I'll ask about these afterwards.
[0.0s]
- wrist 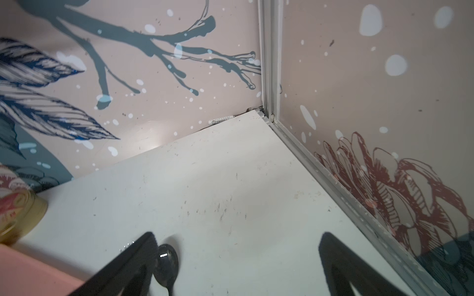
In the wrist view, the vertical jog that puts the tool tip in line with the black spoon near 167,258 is 0.174 m down.
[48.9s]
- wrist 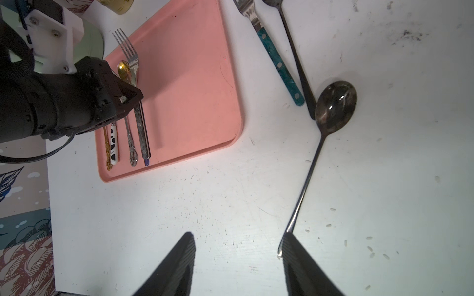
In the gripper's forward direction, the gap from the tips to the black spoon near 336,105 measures 0.118 m.
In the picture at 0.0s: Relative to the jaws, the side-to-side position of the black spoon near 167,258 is 0.111 m left.
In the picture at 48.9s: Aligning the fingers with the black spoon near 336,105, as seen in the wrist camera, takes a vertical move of 0.045 m up.
